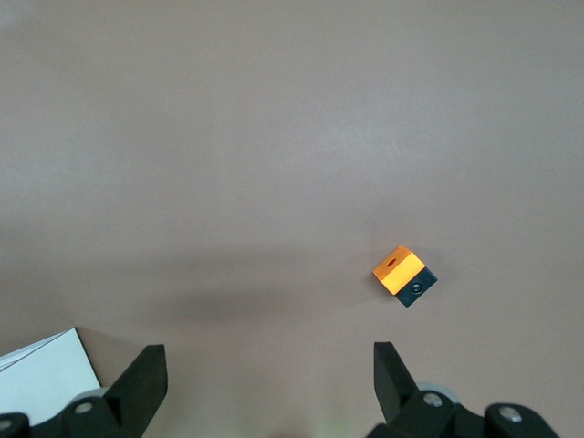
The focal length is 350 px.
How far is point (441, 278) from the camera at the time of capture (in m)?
0.652

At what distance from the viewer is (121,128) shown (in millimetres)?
643

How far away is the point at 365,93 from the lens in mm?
623

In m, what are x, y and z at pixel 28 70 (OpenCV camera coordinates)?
(-0.482, -0.272, 0.635)

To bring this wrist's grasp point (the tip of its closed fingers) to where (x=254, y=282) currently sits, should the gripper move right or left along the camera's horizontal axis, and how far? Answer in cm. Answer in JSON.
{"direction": "left", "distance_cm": 6.5}

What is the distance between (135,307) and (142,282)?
0.169 ft

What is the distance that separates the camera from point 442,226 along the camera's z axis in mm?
642

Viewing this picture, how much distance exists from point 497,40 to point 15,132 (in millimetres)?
883

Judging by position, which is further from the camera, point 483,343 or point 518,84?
point 483,343

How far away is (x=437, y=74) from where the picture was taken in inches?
24.21

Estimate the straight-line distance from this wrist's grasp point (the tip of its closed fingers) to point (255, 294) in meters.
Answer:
0.513

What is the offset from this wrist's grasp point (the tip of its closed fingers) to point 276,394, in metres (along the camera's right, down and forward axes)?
(-0.025, 0.281, 0.523)

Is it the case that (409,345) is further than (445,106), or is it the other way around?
(409,345)

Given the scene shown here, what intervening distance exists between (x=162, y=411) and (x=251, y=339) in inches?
9.32

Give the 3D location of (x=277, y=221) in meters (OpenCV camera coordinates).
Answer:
(-0.030, 0.002, 0.652)

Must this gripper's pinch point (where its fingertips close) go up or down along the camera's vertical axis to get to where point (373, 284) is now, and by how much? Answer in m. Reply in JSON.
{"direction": "down", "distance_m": 0.059}

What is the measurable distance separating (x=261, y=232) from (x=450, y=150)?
1.217 feet

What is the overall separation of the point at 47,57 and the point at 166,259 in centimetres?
42.3

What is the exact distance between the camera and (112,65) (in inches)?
24.81

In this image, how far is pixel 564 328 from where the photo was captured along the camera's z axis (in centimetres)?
65.4

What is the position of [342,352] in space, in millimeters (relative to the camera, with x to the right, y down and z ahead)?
(93, 253, 674)

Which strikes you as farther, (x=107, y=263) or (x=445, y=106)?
(x=107, y=263)

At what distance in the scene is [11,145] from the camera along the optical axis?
2.136ft

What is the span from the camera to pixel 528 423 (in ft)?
0.301

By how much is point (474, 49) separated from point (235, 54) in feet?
1.366
